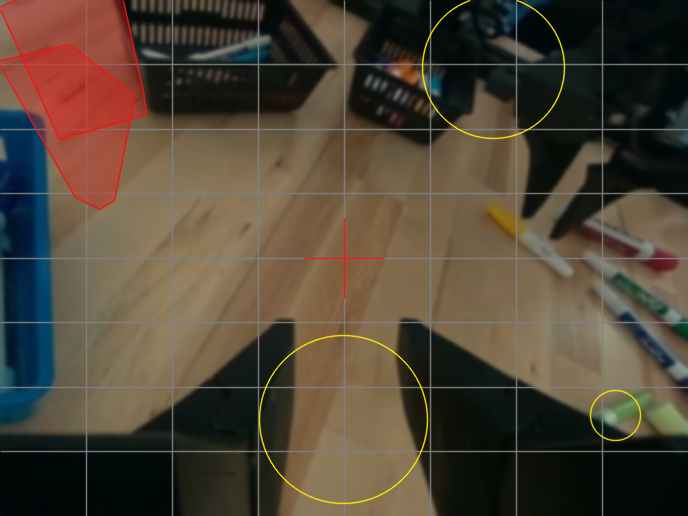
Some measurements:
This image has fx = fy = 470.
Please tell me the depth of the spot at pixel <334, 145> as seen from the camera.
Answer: Approx. 39.6 cm.
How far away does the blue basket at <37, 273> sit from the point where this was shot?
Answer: Approx. 17.3 cm.
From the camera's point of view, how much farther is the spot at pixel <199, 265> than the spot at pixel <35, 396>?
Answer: Approx. 12.5 cm.
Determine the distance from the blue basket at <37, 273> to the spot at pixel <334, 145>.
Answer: Approx. 26.9 cm.
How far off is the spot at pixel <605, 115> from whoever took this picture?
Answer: Approx. 27.8 cm.
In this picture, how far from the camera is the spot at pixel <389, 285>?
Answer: Approx. 32.0 cm.
